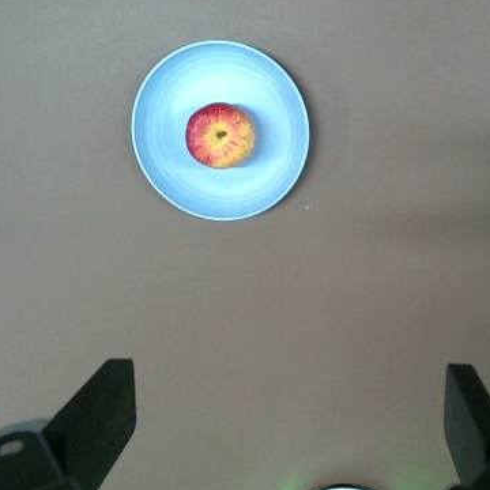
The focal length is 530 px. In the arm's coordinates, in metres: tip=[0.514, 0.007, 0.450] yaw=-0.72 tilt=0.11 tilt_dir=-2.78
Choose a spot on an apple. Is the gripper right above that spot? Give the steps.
Apple: pixel (221, 134)
Where the gripper would land: (335, 175)
Gap right in the picture ≈ -0.114 m
Gap up in the picture ≈ 0.056 m
Picture right, in the arm's axes = (cos(yaw), sin(yaw)) = (cos(-0.72), sin(-0.72)) = (0.752, -0.659)
Picture up, in the arm's axes = (-sin(yaw), cos(yaw)) = (0.659, 0.752)
Move = gap right · picture right + gap up · picture up = -0.114 · (0.752, -0.659) + 0.056 · (0.659, 0.752) = (-0.049, 0.117) m
Target = tip + move = (0.514, 0.007) + (-0.049, 0.117) = (0.465, 0.124) m
Length of the move = √((-0.049)² + 0.117²) = 0.127 m
Lined up (within 0.02 m)? 0.127 ≥ 0.02, so no
